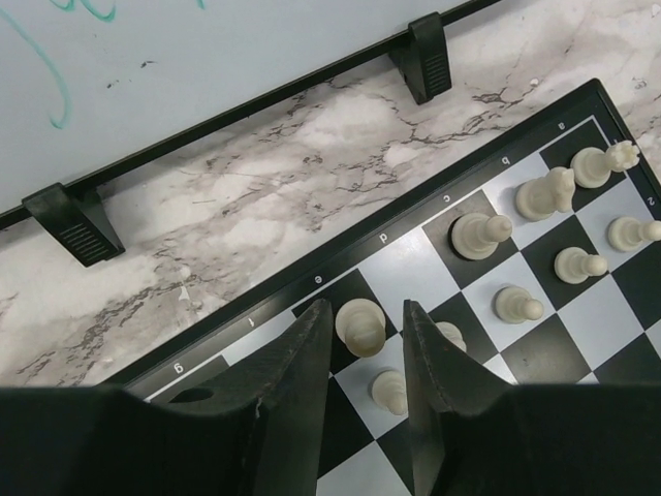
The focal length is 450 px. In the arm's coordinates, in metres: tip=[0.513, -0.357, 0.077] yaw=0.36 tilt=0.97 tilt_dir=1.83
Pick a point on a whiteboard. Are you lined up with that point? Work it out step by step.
Whiteboard: at (84, 78)
Where the gripper would land if lowered straight down: (358, 307)
Offset right in the picture ≈ -0.090 m
Offset up in the picture ≈ 0.073 m
Picture right, in the arm's axes = (cos(yaw), sin(yaw)) = (cos(0.36), sin(0.36)) = (0.936, 0.352)
Picture up, in the arm's axes = (-sin(yaw), cos(yaw)) = (-0.352, 0.936)
Move = offset right × picture right + offset up × picture up = -0.090 × (0.936, 0.352) + 0.073 × (-0.352, 0.936) = (-0.110, 0.037) m
Target = tip + move = (0.513, -0.357) + (-0.110, 0.037) = (0.403, -0.320) m
Distance to move = √((-0.110)² + 0.037²) = 0.116 m
Lined up (within 0.02 m)? 0.116 ≥ 0.02, so no
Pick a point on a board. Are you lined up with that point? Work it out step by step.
Board: at (637, 326)
Where the gripper would land if lowered straight down: (358, 307)
Offset right in the picture ≈ 0.128 m
Offset up in the picture ≈ -0.010 m
Picture right, in the arm's axes = (cos(yaw), sin(yaw)) = (cos(0.36), sin(0.36)) = (0.936, 0.352)
Picture up, in the arm's axes = (-sin(yaw), cos(yaw)) = (-0.352, 0.936)
Move = offset right × picture right + offset up × picture up = 0.128 × (0.936, 0.352) + (-0.010) × (-0.352, 0.936) = (0.123, 0.036) m
Target = tip + move = (0.513, -0.357) + (0.123, 0.036) = (0.636, -0.321) m
Distance to move = √(0.123² + 0.036²) = 0.128 m
Lined up (within 0.02 m)? 0.128 ≥ 0.02, so no
